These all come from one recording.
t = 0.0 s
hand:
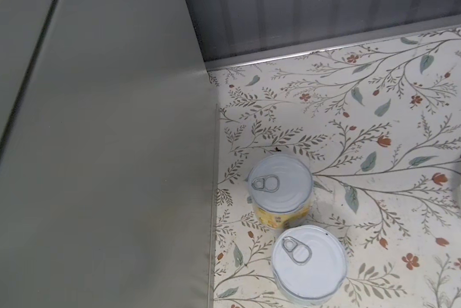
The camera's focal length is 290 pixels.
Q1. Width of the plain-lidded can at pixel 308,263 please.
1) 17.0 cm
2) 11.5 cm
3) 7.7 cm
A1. 3

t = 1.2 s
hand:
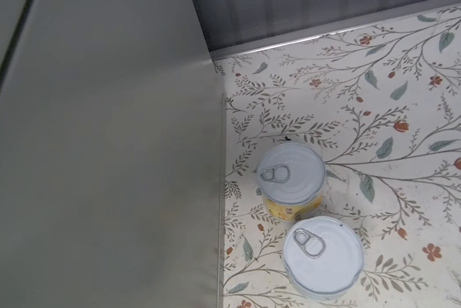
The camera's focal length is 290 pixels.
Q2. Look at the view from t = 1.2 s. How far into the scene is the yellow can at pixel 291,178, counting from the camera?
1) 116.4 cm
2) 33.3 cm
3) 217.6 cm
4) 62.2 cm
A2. 2

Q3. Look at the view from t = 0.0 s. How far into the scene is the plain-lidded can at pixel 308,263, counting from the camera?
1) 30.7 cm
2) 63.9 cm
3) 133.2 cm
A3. 1

